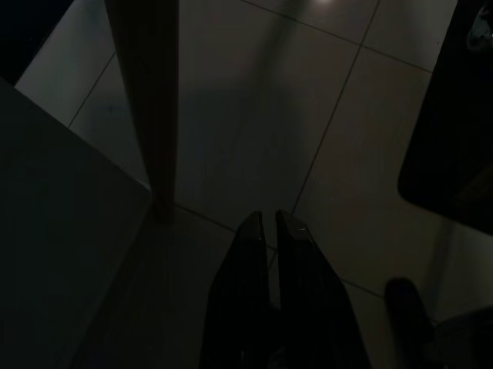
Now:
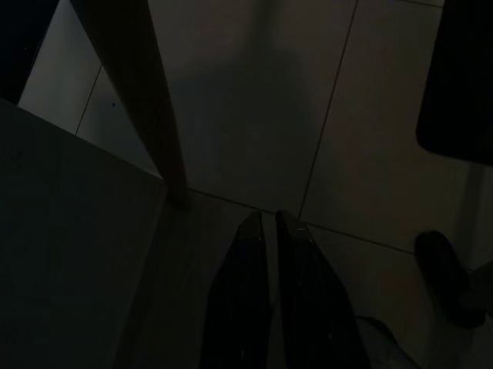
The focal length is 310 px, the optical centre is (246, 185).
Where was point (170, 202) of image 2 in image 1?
[152, 214]
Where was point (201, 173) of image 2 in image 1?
[188, 189]
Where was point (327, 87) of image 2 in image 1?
[321, 126]
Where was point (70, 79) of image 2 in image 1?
[71, 76]
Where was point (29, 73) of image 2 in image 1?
[29, 63]
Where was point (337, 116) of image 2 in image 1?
[327, 155]
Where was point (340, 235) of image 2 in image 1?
hidden
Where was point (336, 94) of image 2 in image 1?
[328, 134]
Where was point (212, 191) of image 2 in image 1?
[196, 209]
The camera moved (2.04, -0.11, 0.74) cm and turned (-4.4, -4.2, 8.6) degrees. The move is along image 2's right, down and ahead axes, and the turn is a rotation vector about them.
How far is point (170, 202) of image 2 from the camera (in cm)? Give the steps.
In image 1: (152, 214)
Lens distortion: small
With the camera's turn undone = (152, 214) rotated by (4.4, 4.2, -8.6) degrees = (180, 202)
Shift in x = 180 - 170 = 10 px
Pixels from centre = 180 - 246 = -66 px
Depth = (focal length × move right - pixels from centre × move ahead) / shift = (310 × 2.04 - (-66) × 0.74) / 10 = (632.4 - (-48.84)) / 10 = 681.24 / 10 = 68.1 cm
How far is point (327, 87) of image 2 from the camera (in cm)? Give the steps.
In image 1: (321, 126)
Lens distortion: small
With the camera's turn undone = (321, 126) rotated by (4.4, 4.2, -8.6) degrees = (335, 87)
Shift in x = 335 - 327 = 8 px, too small to triangulate
Depth by eye ≈ 71.1 cm
